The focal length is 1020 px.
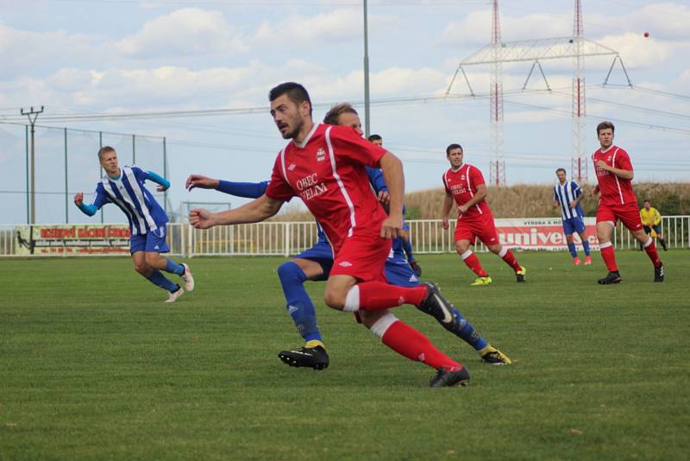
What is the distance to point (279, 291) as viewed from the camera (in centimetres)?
1519

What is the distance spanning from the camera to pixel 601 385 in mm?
5727

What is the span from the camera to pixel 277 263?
2780 cm

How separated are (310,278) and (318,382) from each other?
131cm

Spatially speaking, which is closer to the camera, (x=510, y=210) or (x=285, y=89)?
(x=285, y=89)

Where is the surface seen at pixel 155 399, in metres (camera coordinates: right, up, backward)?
(-1.04, -0.93, -5.63)

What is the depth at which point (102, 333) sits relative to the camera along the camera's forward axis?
9297mm

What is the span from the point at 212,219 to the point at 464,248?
32.5 ft

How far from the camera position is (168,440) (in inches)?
177

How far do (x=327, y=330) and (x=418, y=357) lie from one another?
343 centimetres

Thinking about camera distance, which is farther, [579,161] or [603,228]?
[579,161]

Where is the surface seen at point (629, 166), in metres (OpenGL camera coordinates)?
(4.14, 0.94, -14.90)

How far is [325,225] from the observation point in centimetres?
635

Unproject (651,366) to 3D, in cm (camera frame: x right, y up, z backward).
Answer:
(193, -85, -643)

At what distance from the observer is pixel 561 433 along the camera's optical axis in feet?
14.5

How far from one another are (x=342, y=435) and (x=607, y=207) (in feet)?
37.8

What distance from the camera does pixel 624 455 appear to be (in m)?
4.02

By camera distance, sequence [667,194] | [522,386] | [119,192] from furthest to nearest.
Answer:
[667,194], [119,192], [522,386]

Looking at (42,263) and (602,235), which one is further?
(42,263)

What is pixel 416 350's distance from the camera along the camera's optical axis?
231 inches

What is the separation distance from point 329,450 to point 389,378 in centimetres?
206

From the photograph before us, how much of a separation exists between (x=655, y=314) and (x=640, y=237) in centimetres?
536

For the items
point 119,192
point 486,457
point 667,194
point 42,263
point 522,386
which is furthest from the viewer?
point 667,194
